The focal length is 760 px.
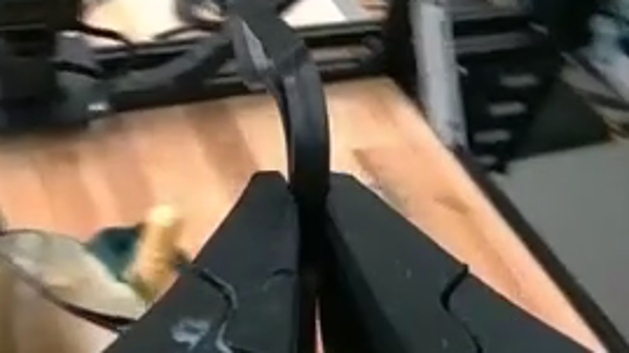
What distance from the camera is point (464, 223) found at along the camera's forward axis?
26.65 inches

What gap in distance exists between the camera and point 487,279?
0.64 metres

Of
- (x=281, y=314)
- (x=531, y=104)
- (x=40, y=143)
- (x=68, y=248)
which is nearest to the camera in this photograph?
(x=281, y=314)

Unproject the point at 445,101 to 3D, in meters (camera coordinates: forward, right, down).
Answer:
(0.750, 0.125, -0.074)

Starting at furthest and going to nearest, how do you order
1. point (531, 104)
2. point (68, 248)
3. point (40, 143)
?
1. point (531, 104)
2. point (40, 143)
3. point (68, 248)

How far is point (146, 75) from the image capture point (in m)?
0.68

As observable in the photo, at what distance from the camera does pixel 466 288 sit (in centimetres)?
7.5

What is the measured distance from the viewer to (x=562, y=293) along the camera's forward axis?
2.115ft

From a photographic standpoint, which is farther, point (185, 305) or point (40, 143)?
point (40, 143)

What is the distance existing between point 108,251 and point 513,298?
36.0 centimetres

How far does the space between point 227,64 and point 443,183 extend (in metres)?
0.23

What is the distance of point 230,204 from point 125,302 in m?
0.26

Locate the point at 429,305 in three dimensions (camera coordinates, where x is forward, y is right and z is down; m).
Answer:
(0.071, 0.010, 0.011)

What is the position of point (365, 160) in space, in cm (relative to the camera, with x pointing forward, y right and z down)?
(70.7, 4.5, -1.7)

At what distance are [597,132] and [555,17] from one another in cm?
157.7

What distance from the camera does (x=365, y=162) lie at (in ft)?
2.31

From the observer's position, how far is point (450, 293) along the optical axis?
0.244 feet

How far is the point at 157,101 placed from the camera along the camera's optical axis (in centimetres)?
69.3

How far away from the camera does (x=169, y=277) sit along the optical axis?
385 millimetres

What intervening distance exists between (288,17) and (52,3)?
0.32 m

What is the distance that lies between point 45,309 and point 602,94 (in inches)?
94.80

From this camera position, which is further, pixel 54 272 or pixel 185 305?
pixel 54 272

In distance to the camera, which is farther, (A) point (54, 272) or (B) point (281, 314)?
(A) point (54, 272)
